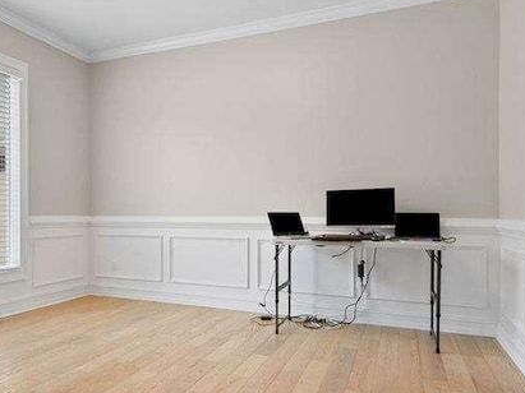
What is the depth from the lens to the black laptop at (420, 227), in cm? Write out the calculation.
Edges: (394, 225), (440, 226)
Physical size across the view ≈ 36.0 cm
Size in the image = sqrt((440 - 394)^2 + (226 - 225)^2) = 46 px
Focal length ≈ 400 px
Distance from the camera = focal length * physical size / size in the image = 400 * 36.0 / 46 = 313.0 cm
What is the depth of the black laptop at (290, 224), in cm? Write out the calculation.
Edges: (267, 213), (308, 235)
Physical size across the view ≈ 39.4 cm
Size in the image = sqrt((308 - 267)^2 + (235 - 213)^2) = 47 px
Distance from the camera = focal length * physical size / size in the image = 400 * 39.4 / 47 = 335.3 cm
